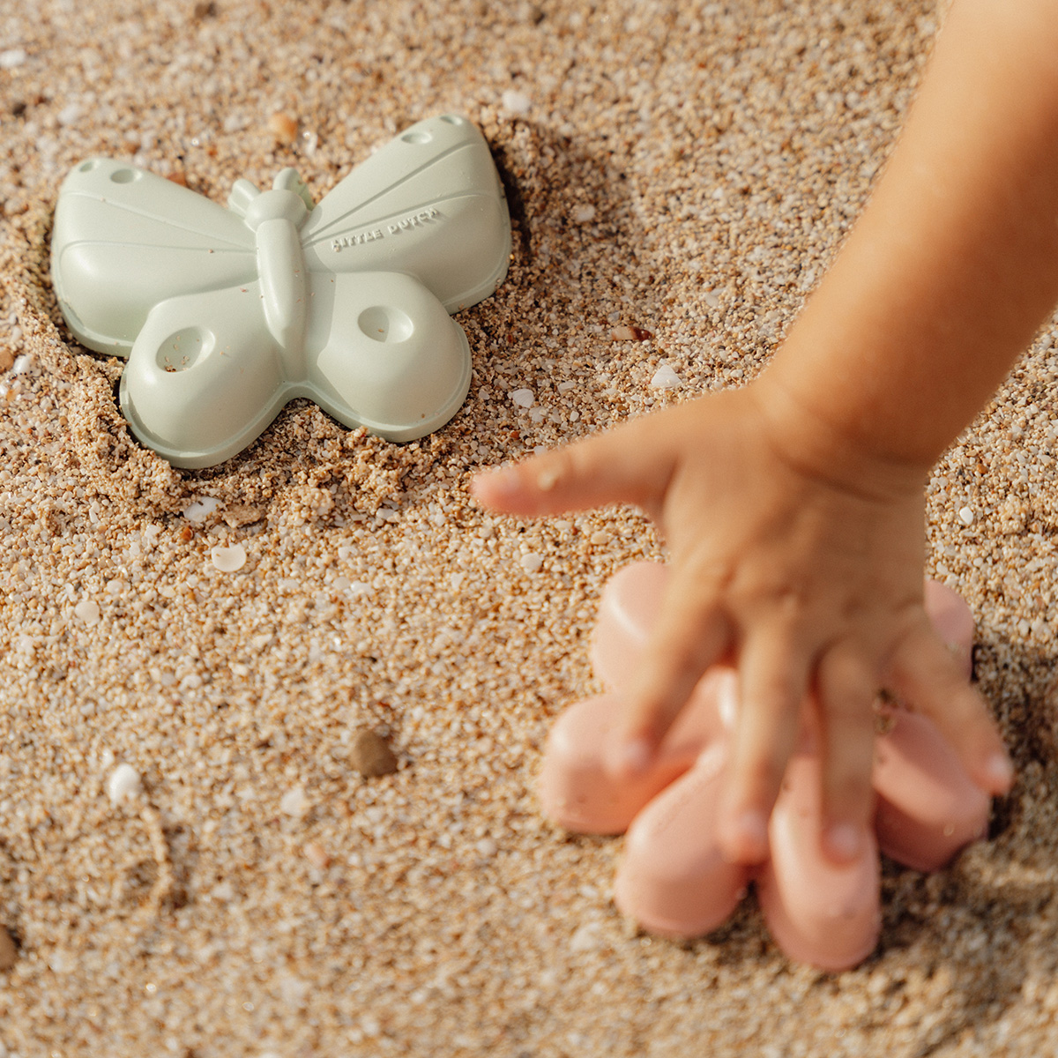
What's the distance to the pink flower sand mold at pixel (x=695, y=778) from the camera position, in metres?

approx. 0.33 metres

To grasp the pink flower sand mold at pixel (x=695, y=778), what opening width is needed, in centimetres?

approx. 9 centimetres

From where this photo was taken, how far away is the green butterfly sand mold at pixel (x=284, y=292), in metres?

approx. 0.41 metres

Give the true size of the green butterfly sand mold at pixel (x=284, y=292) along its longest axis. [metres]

approx. 0.12 metres

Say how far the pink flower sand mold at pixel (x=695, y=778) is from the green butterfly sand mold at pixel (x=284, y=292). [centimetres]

approx. 17 centimetres

